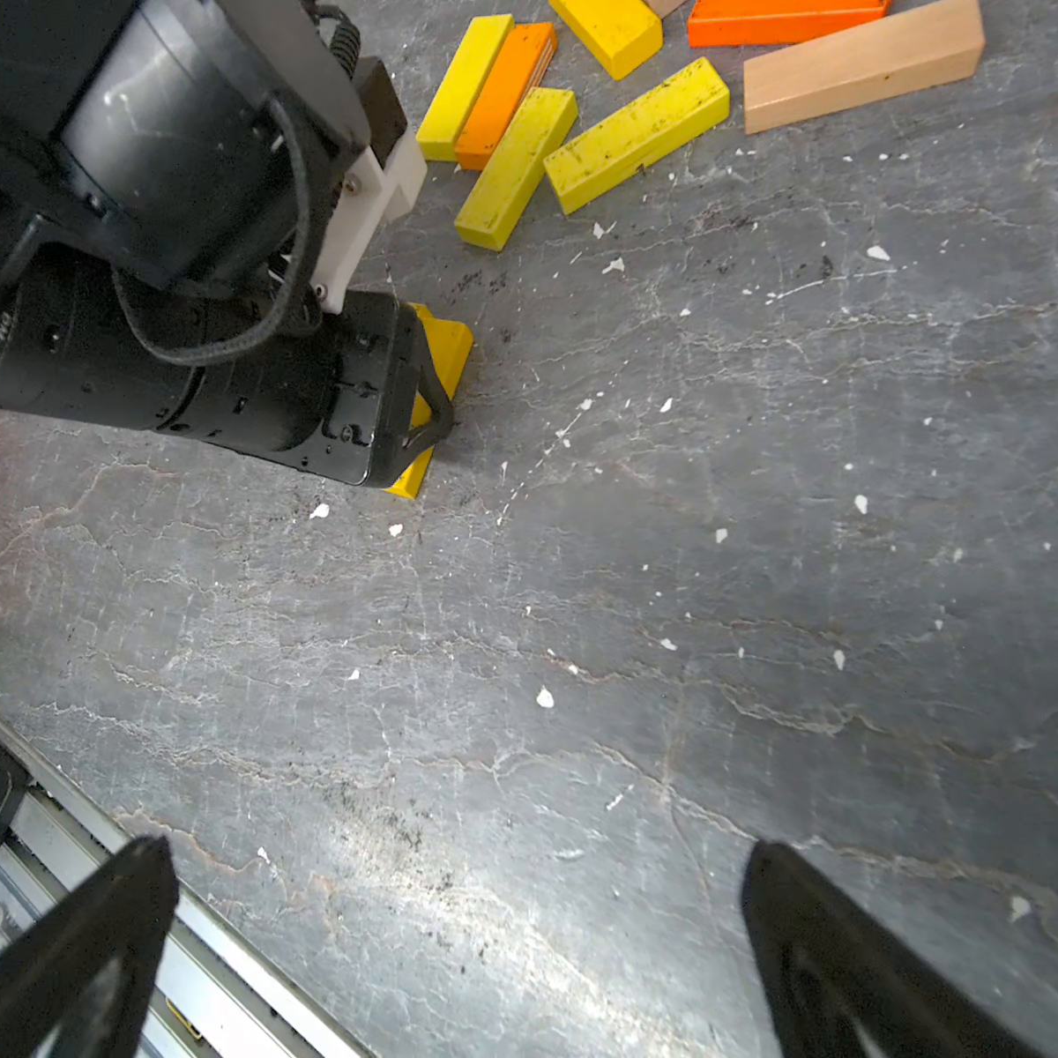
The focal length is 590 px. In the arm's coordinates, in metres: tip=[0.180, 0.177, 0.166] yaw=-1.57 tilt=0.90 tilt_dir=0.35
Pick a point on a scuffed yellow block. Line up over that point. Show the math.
Scuffed yellow block: pixel (482, 41)
Spot straight below the gripper: (627, 813)
Error right in the image ≈ -0.051 m
Error up in the image ≈ 0.412 m
Image right, in the arm's axes = (cos(yaw), sin(yaw)) = (cos(-1.57), sin(-1.57)) = (0.001, -1.000)
Image up, in the arm's axes = (-sin(yaw), cos(yaw)) = (1.000, 0.001)
Move = error right * image right + error up * image up = -0.051 * (0.001, -1.000) + 0.412 * (1.000, 0.001) = (0.412, 0.051) m
Target = tip + move = (0.180, 0.177) + (0.412, 0.051) = (0.592, 0.228) m
Length of the move = sqrt(0.412^2 + 0.051^2) = 0.415 m
Lined up before moving (within 0.02 m)? 0.415 >= 0.02, so no
